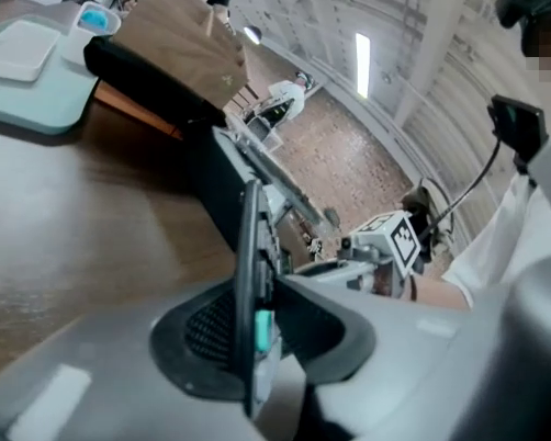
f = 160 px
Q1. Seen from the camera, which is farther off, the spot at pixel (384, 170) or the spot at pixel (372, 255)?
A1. Farther: the spot at pixel (384, 170)

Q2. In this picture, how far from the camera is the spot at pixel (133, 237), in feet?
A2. The depth is 0.4 feet.

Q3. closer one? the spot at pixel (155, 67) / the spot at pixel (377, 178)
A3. The spot at pixel (155, 67), I think.

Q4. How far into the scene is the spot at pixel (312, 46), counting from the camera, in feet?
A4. The spot at pixel (312, 46) sits about 8.4 feet away.

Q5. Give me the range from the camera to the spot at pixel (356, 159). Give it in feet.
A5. Roughly 10.6 feet from the viewpoint.

